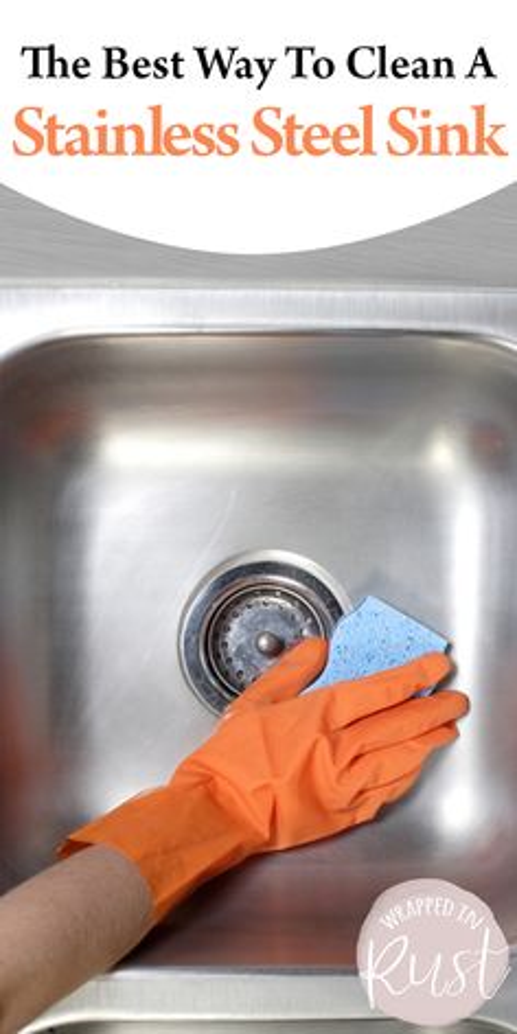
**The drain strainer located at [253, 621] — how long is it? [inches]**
approx. 4.4 inches

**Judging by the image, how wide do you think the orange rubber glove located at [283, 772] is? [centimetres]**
approx. 10.0 centimetres

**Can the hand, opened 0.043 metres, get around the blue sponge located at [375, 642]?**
no

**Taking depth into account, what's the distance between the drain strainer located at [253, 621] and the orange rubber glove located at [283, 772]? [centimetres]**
approx. 11.9 centimetres

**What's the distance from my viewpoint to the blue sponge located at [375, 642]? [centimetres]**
approx. 127.5 centimetres

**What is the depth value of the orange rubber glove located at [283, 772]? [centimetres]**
approx. 122.6 centimetres

